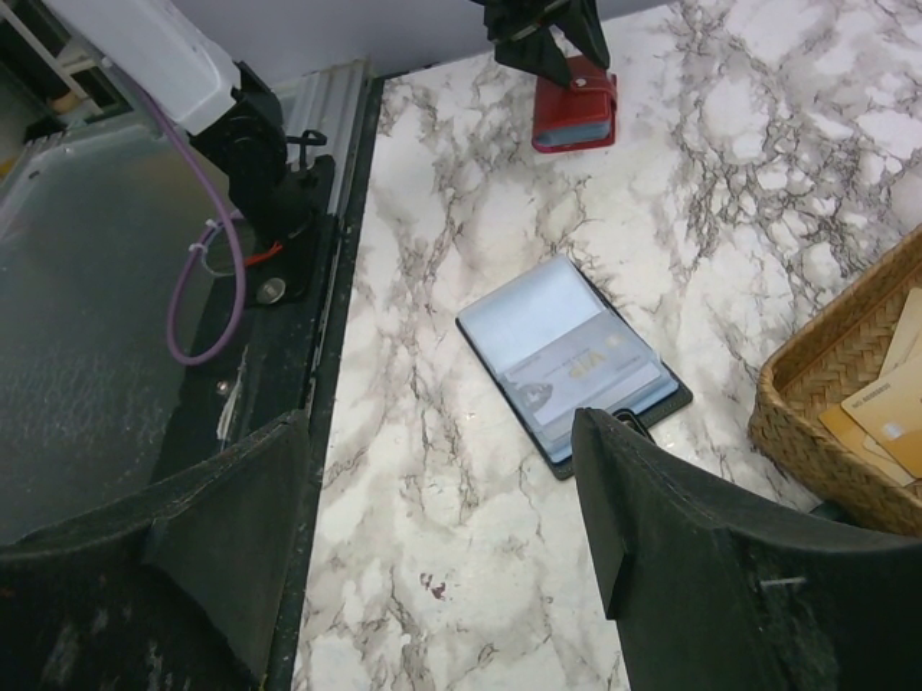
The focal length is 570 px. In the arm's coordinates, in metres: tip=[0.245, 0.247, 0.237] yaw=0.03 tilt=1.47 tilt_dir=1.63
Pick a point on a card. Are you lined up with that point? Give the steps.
Card: pixel (846, 431)
Going straight down, the gripper lands at: (552, 592)
Gap right in the image ≈ 0.179 m
Gap up in the image ≈ 0.076 m
Image right, in the arm's axes = (cos(yaw), sin(yaw)) = (cos(0.03), sin(0.03)) = (1.000, 0.030)
Image up, in the arm's axes = (-sin(yaw), cos(yaw)) = (-0.030, 1.000)
Move = gap right · image right + gap up · image up = 0.179 · (1.000, 0.030) + 0.076 · (-0.030, 1.000) = (0.177, 0.081) m
Target = tip + move = (0.245, 0.247) + (0.177, 0.081) = (0.422, 0.328) m
Distance to move = √(0.177² + 0.081²) = 0.195 m
Lined up (within 0.02 m)? 0.195 ≥ 0.02, so no
